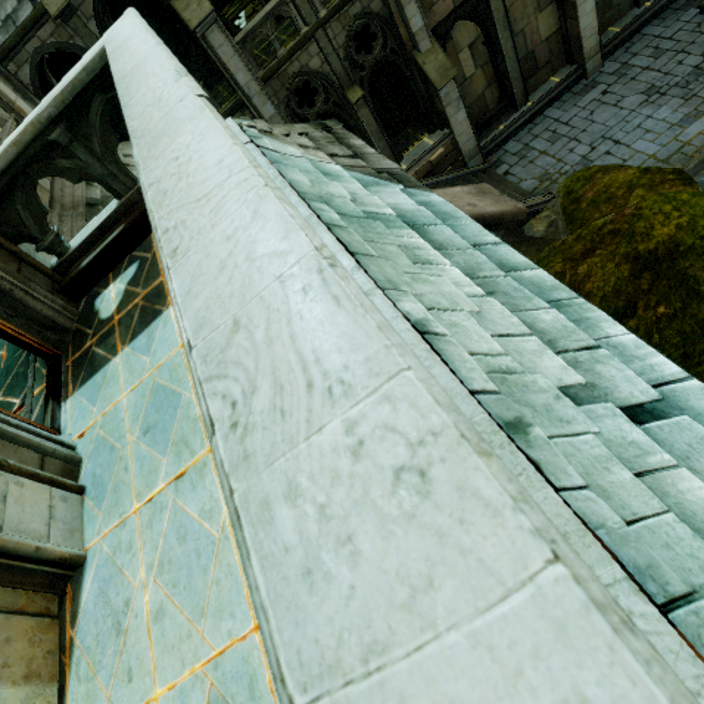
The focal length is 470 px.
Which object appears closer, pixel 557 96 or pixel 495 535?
pixel 495 535

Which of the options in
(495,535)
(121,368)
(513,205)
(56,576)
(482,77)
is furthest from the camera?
(482,77)

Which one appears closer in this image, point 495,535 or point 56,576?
point 495,535

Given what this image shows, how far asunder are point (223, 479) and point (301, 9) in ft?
63.6

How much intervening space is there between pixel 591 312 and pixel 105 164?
4.29 metres

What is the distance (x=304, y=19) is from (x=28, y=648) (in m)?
19.0

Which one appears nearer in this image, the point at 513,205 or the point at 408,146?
the point at 513,205

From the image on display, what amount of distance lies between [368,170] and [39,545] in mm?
4370

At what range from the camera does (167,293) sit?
385 centimetres

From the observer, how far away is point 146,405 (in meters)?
3.19

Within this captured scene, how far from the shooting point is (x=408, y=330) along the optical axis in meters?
2.33

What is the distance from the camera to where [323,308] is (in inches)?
32.0

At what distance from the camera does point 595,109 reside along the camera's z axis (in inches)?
803

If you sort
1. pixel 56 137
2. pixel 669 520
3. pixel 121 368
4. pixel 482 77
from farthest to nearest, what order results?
pixel 482 77 > pixel 56 137 > pixel 121 368 > pixel 669 520

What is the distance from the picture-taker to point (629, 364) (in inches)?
113

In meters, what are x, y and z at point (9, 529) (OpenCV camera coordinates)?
(-1.91, 0.99, 2.44)

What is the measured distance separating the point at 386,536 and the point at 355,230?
3069 mm

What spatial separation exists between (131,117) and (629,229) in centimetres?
474

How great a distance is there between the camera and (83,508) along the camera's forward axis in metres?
2.96

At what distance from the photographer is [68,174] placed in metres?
4.27

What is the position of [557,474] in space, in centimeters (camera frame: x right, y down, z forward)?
(76, 46, 180)

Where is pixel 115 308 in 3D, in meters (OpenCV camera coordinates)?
(-2.19, -0.39, 4.21)

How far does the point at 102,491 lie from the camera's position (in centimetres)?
295
